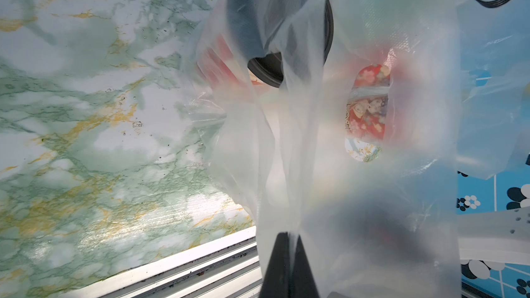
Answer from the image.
- Is the whitish plastic carrier bag at (506, 36) less than 800 mm from where the fingers end? Reply YES or NO.
- YES
